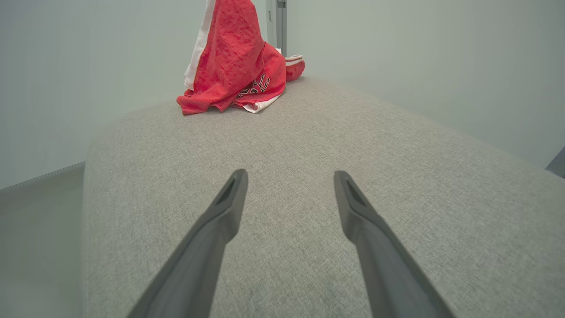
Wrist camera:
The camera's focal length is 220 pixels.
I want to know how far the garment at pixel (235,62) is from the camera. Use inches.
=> 12.7in
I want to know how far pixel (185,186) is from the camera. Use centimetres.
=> 23.3cm
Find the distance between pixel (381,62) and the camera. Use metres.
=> 0.657m
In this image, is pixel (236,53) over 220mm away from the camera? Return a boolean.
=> true
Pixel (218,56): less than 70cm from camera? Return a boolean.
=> true
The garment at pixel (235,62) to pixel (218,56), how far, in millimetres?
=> 34mm
